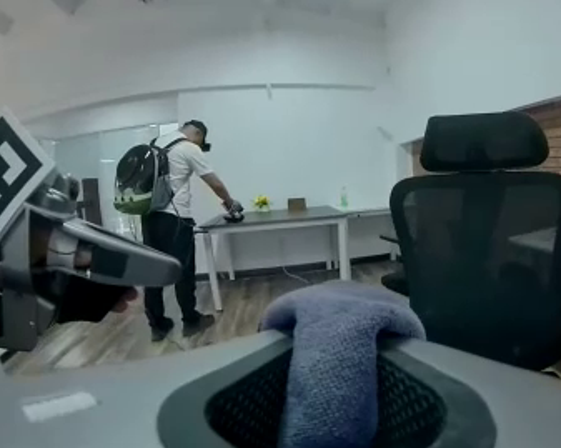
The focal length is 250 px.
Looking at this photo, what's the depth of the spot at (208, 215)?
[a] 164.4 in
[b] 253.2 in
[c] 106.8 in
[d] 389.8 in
[c] 106.8 in
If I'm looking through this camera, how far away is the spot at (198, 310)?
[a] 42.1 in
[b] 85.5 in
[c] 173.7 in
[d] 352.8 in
[b] 85.5 in
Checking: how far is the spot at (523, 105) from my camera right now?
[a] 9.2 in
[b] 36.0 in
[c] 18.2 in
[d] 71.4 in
[b] 36.0 in
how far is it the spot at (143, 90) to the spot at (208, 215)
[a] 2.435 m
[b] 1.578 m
[b] 1.578 m
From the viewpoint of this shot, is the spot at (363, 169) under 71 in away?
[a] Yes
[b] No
[b] No
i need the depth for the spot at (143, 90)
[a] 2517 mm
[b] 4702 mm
[a] 2517 mm
